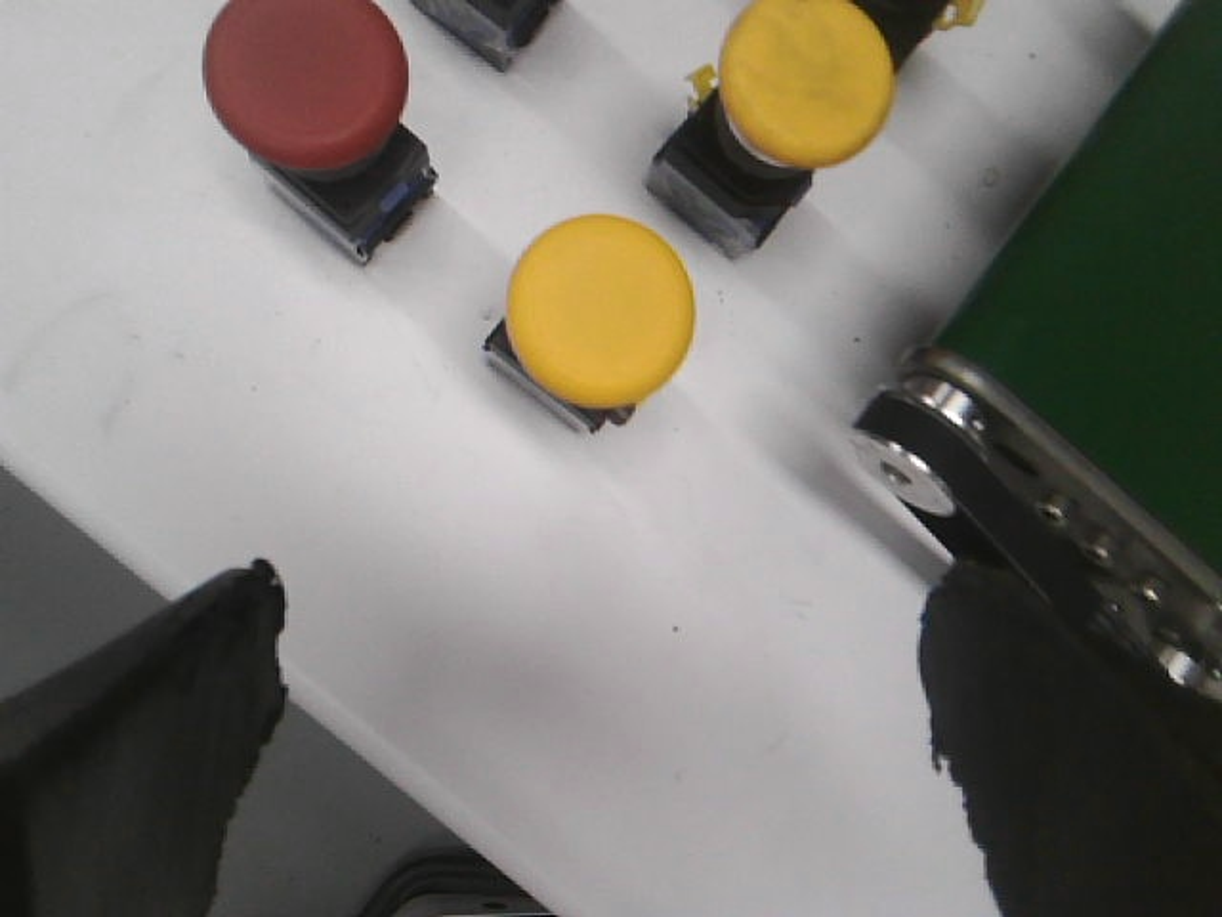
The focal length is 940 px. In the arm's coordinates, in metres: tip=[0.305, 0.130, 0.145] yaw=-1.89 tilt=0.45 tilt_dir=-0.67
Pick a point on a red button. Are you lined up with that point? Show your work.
Red button: pixel (302, 75)
Going straight down, the gripper lands at: (512, 571)
Gap right in the picture ≈ -0.050 m
Gap up in the picture ≈ 0.100 m
Picture right, in the arm's axes = (cos(yaw), sin(yaw)) = (cos(-1.89), sin(-1.89)) = (-0.314, -0.949)
Picture up, in the arm's axes = (-sin(yaw), cos(yaw)) = (0.949, -0.314)
Move = gap right × picture right + gap up × picture up = -0.050 × (-0.314, -0.949) + 0.100 × (0.949, -0.314) = (0.111, 0.016) m
New position = tip + move = (0.305, 0.130) + (0.111, 0.016) = (0.416, 0.146) m
Length of the move = √(0.111² + 0.016²) = 0.112 m
Lined up (within 0.02 m)? 0.112 ≥ 0.02, so no
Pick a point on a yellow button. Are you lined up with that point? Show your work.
Yellow button: pixel (600, 316)
Going straight down, the gripper lands at: (512, 571)
Gap right in the picture ≈ 0.009 m
Gap up in the picture ≈ 0.058 m
Picture right, in the arm's axes = (cos(yaw), sin(yaw)) = (cos(-1.89), sin(-1.89)) = (-0.314, -0.949)
Picture up, in the arm's axes = (-sin(yaw), cos(yaw)) = (0.949, -0.314)
Move = gap right × picture right + gap up × picture up = 0.009 × (-0.314, -0.949) + 0.058 × (0.949, -0.314) = (0.052, -0.027) m
New position = tip + move = (0.305, 0.130) + (0.052, -0.027) = (0.357, 0.103) m
Length of the move = √(0.052² + (-0.027)²) = 0.059 m
Lined up (within 0.02 m)? 0.059 ≥ 0.02, so no
